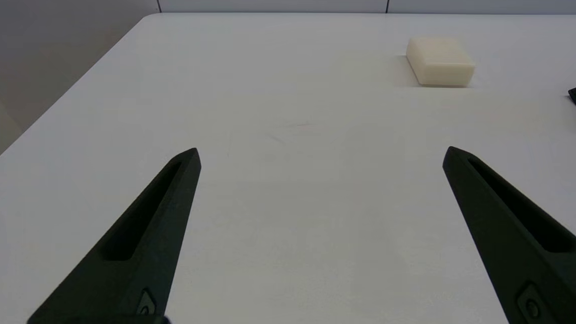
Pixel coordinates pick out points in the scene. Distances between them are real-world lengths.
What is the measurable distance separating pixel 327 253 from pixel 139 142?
20.9cm

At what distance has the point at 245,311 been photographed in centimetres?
19.1

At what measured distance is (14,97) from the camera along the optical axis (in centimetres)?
71.4

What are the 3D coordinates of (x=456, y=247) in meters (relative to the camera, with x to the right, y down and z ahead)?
(0.117, 0.059, 0.218)

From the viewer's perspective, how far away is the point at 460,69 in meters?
0.365

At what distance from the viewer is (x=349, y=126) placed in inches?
12.76

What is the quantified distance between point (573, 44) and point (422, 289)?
0.504m

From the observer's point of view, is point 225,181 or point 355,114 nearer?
point 225,181

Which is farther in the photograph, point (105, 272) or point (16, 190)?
point (16, 190)

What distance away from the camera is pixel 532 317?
72 millimetres

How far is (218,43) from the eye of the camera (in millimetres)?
486

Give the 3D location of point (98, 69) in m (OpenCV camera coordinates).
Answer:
(-0.244, -0.119, 0.432)

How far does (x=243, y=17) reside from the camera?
22.29 inches

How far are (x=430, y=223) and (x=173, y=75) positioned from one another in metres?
0.342

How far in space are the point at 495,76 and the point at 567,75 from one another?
0.091m

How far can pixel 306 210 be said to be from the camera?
0.808 ft

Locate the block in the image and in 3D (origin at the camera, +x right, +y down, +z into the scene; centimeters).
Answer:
[439,61], at (17.5, -11.5, 36.7)

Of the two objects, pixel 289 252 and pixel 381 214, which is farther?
pixel 381 214
